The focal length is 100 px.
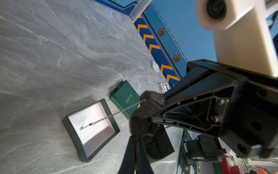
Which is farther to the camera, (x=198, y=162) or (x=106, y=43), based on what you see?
(x=198, y=162)

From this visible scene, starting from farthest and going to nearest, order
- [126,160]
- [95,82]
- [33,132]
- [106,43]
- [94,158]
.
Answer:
[106,43], [95,82], [94,158], [33,132], [126,160]

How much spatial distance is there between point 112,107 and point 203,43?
2.047 ft

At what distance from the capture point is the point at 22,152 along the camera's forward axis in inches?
5.43

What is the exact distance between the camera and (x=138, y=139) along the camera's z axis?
0.282 feet

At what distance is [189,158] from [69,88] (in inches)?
20.34

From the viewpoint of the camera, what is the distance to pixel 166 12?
620 millimetres

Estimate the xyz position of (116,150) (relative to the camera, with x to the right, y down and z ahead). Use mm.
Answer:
(-47, 146, 232)

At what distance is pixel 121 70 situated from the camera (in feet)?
1.189

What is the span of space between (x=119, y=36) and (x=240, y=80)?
0.457 m

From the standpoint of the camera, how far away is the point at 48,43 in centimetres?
22.3

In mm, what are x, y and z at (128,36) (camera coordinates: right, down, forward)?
(-42, -246, 524)

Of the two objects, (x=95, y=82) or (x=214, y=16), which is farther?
(x=95, y=82)

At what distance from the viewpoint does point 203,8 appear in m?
0.086

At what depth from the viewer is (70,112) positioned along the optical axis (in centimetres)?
19.8

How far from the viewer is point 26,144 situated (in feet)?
0.469

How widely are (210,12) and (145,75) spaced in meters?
0.397

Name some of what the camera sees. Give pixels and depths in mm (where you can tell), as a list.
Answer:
- silver necklace (105, 118)
- open green jewelry box (74, 138): 173 mm
- card pack (164, 87): 531 mm
